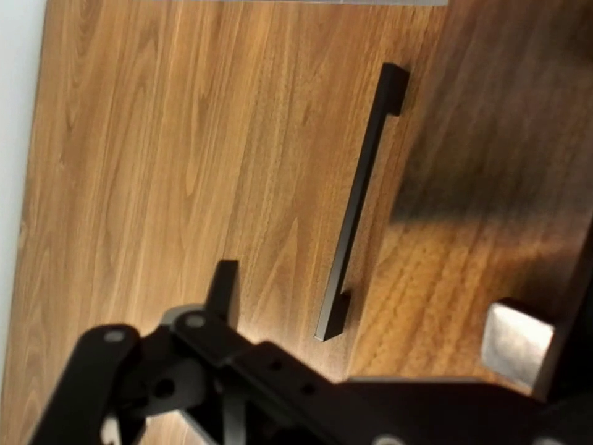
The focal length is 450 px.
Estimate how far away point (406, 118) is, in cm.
35.5
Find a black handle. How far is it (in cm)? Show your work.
Location: (355, 203)
Opposite edges: (327, 340), (397, 66)
Apparent size = √((397 - 327)² + (340 - 66)²) = 283 px
Physical size ≈ 21.7 cm
Distance = focal length × physical size / apparent size = 450 × 21.7 / 283 = 34.5 cm
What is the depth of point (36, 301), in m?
0.668
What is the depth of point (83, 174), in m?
0.593
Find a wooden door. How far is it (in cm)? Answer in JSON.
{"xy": [153, 155], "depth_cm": 51.6}
